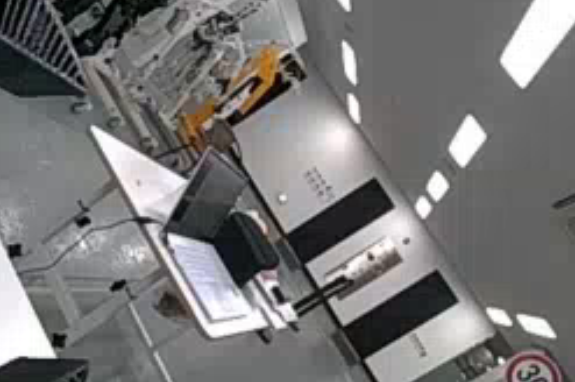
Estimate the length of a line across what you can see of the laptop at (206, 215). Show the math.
Real size ≈ 38.8 cm
Opposite edges: (204, 155), (210, 318)
Apparent size = sqrt((210 - 204)^2 + (318 - 155)^2) = 163 px
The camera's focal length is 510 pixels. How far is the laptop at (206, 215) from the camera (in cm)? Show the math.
Depth = focal length * real size / apparent size = 510 * 38.8 / 163 = 121.4 cm
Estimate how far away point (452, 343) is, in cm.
904.1
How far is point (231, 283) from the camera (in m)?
1.480
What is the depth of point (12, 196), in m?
2.175
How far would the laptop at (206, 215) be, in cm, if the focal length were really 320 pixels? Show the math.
Depth = focal length * real size / apparent size = 320 * 38.8 / 163 = 76.2 cm
